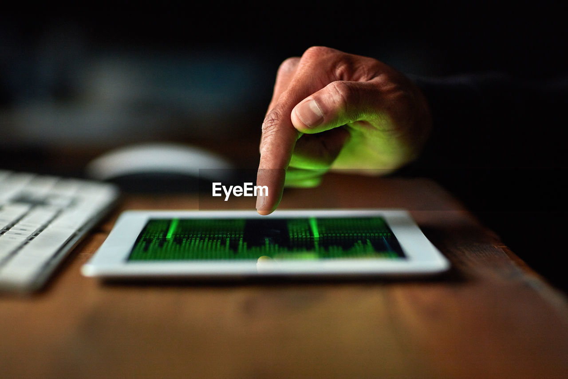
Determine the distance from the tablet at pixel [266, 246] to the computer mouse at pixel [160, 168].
Roughly 6.2 inches.
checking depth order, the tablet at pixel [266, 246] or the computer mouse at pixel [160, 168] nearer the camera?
The tablet.
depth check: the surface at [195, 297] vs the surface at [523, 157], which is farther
The surface at [523, 157].
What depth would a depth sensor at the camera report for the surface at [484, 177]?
Roughly 19.1 inches.
